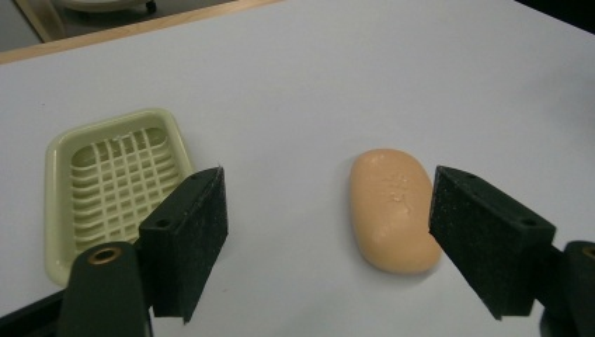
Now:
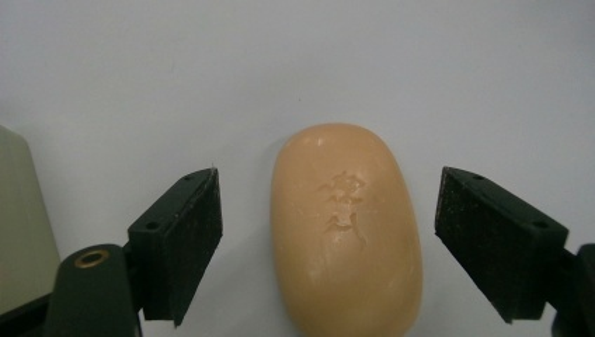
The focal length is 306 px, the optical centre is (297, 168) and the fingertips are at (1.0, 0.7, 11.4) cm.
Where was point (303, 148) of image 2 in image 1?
[370, 159]
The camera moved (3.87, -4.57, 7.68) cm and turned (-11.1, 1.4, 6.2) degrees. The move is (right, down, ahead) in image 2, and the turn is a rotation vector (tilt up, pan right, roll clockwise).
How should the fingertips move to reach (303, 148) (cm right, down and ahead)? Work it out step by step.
Same point in image 1: (370, 159)
Lens distortion: small
With the camera's turn undone = (370, 159) rotated by (11.1, -1.4, -6.2) degrees = (359, 91)
Shift in y = 91 - 148 = -57 px
Pixels from centre = 91 - 168 = -77 px
Depth = (focal length * move down - pixels from centre * move ahead) / shift = (306 * (-4.57) - (-77) * 7.68) / (-57) = (-1398.42 - (-591.36)) / (-57) = -807.06 / (-57) = 14.2 cm
Right of the camera = (x - centre x) * depth / focal length = (303 - 297) * 14.2 / 306 = 0.3 cm
Down from the camera = (y - centre y) * depth / focal length = (148 - 168) * 14.2 / 306 = -0.9 cm
Offset = (right, down, depth) - fingertips = (0.3, -0.9, 14.2) - (1.0, 0.7, 11.4) = (-0.7, -1.6, 2.8) cm
Is that point where the fingertips would close? no
